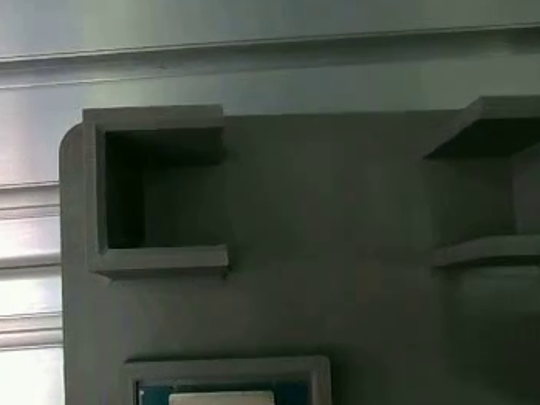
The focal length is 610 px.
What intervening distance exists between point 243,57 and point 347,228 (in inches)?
2.45

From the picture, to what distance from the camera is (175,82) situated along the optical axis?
0.191m

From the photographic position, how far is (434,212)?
0.187 metres

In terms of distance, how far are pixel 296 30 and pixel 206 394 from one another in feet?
0.375

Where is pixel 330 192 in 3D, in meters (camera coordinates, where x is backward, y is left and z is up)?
(-0.185, -0.017, 0.003)

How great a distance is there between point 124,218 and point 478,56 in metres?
0.123

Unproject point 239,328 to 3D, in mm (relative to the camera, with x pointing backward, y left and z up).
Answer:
(-176, 9, -37)

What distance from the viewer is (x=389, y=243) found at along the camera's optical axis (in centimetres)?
18.4

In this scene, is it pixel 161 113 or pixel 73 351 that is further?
pixel 73 351

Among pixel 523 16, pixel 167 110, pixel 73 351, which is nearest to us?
pixel 167 110

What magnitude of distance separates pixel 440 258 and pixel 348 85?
0.198 ft

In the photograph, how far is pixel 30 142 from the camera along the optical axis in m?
0.184

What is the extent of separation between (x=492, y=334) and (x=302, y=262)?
0.060 meters

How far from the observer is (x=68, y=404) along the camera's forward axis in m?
0.168

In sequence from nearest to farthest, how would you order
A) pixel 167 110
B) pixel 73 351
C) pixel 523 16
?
1. pixel 167 110
2. pixel 73 351
3. pixel 523 16

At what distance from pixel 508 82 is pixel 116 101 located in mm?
121

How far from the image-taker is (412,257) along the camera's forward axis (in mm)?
184

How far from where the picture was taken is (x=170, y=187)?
0.593ft

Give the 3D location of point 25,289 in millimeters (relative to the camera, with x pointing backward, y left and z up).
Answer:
(-177, 74, -26)

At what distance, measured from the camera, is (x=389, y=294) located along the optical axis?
7.17 inches

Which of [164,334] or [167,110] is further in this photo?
[164,334]

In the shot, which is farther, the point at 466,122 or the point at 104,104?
the point at 104,104

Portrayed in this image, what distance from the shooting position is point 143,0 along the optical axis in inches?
7.66
